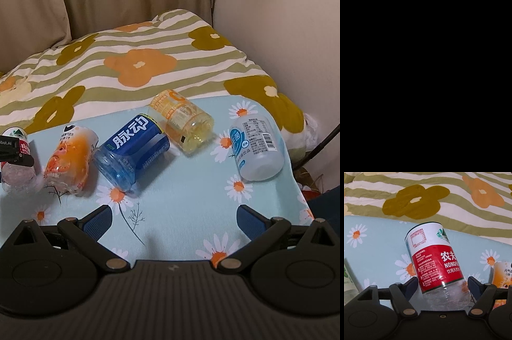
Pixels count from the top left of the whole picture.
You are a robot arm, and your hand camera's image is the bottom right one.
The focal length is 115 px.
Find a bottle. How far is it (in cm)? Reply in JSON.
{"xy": [436, 266], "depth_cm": 13.5}
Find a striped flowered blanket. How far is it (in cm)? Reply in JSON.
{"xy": [445, 192], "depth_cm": 47.4}
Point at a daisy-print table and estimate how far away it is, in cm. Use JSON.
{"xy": [376, 244], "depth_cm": 18.7}
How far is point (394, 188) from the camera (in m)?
0.50
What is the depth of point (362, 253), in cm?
17.5
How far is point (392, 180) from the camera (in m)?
0.51
